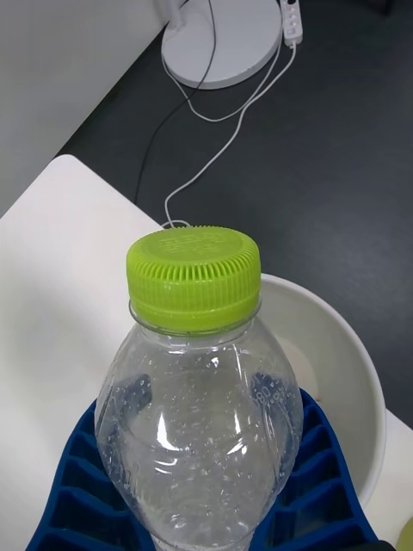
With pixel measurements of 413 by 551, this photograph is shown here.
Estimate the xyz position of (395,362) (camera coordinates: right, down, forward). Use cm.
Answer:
(60.1, 26.0, 104.7)

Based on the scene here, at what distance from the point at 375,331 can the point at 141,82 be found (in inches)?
59.84

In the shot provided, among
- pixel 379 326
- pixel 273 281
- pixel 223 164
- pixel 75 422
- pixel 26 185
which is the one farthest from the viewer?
pixel 26 185

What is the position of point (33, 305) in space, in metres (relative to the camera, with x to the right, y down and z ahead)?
(-0.296, 0.047, 0.589)

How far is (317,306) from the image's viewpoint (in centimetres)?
25.8

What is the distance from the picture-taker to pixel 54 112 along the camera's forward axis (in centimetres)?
149.5

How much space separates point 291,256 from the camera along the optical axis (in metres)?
1.219

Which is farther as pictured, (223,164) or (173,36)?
(173,36)

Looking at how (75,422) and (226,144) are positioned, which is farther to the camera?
(226,144)

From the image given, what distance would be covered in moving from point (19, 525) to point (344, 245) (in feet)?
3.727

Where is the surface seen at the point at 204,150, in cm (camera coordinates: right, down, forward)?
(0.6, -54.6, 143.8)

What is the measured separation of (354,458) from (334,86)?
1.507 meters

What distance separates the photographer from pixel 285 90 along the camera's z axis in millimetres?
1419

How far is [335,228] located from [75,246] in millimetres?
934

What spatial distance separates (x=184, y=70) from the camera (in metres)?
1.540

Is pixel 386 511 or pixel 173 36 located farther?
pixel 173 36

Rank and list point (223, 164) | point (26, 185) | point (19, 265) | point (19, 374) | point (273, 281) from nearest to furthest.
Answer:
point (273, 281) < point (19, 374) < point (19, 265) < point (223, 164) < point (26, 185)

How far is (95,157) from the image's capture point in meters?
1.578

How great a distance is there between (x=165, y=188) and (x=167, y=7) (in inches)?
34.74

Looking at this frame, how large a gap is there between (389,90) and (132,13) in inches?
45.69

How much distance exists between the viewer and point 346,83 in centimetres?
135.7

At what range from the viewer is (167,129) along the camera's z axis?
4.980 ft

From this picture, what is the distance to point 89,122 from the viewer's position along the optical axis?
1651 mm
